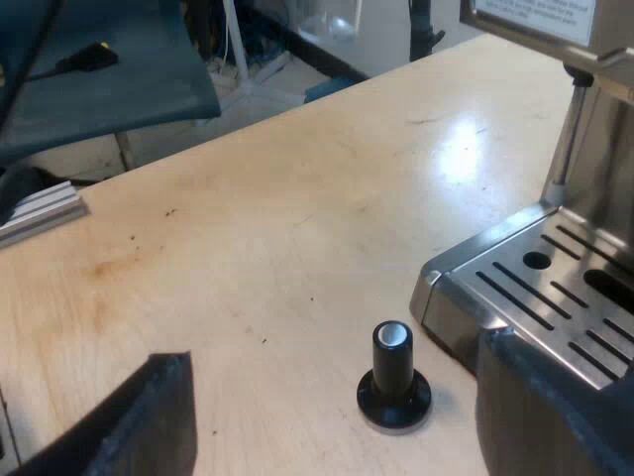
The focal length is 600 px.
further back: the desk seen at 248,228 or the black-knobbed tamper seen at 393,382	desk
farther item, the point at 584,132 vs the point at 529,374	point at 584,132
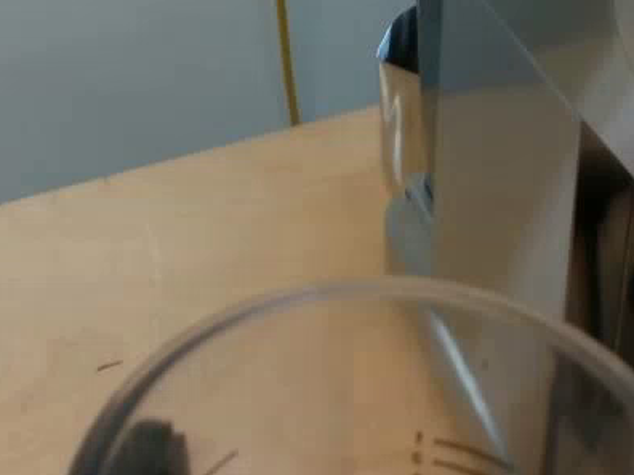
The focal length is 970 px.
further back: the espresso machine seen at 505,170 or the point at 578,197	espresso machine seen at 505,170
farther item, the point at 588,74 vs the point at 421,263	point at 421,263
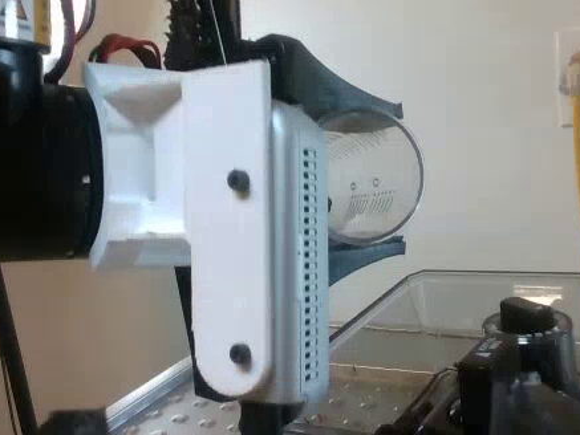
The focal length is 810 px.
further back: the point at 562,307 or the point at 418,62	point at 418,62
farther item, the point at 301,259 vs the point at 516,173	point at 516,173
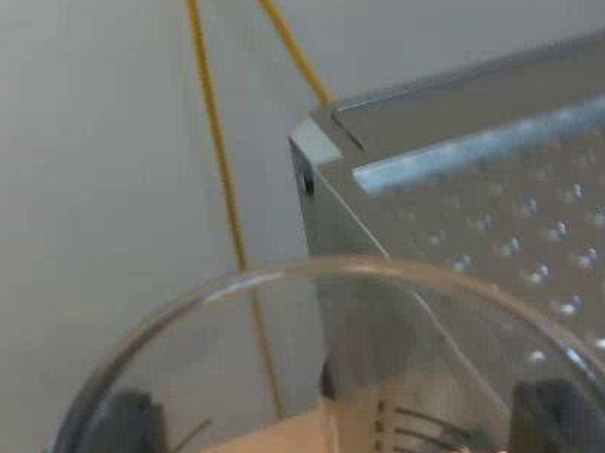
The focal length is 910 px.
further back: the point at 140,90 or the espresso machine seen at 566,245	point at 140,90
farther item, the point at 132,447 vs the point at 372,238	point at 372,238
